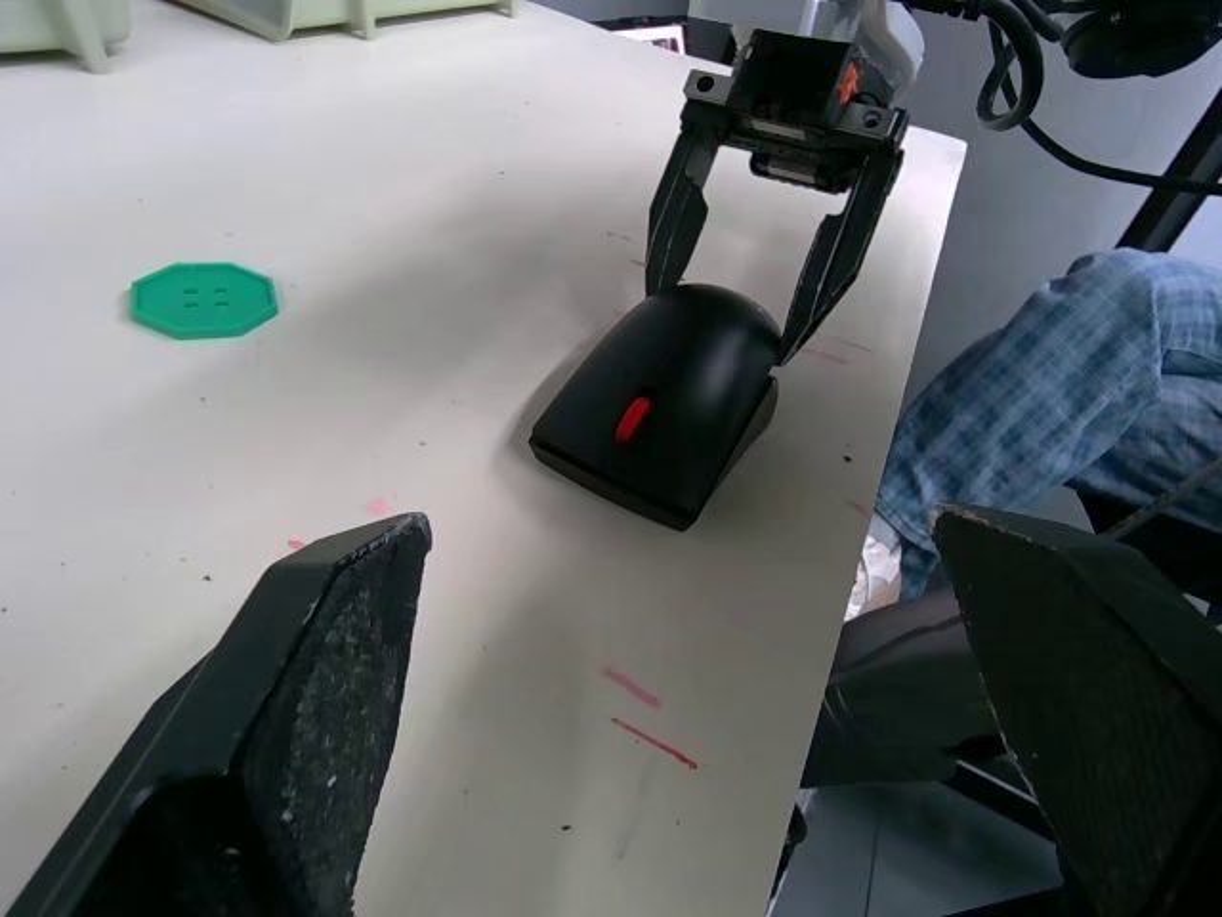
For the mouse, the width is 6.2 centimetres.
